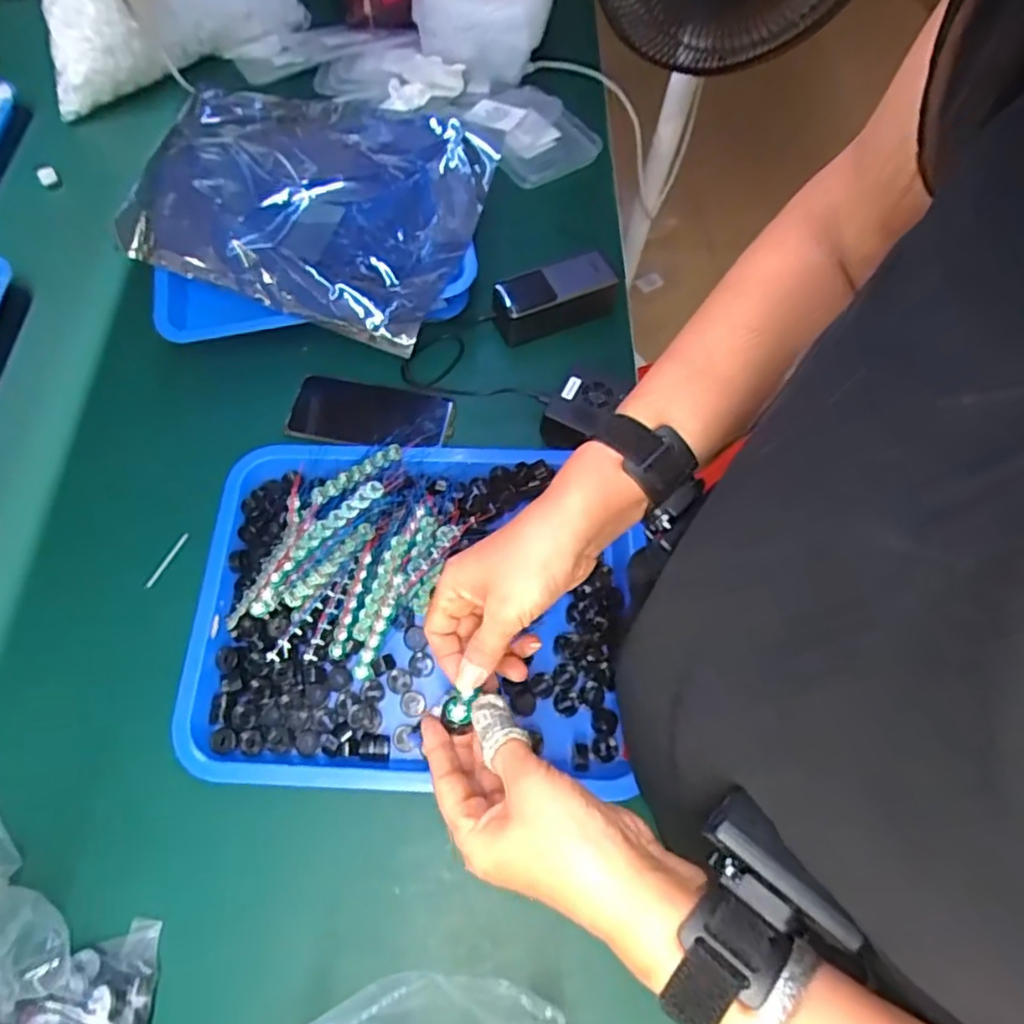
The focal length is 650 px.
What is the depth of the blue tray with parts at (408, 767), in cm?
55.3
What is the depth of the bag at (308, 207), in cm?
64.2
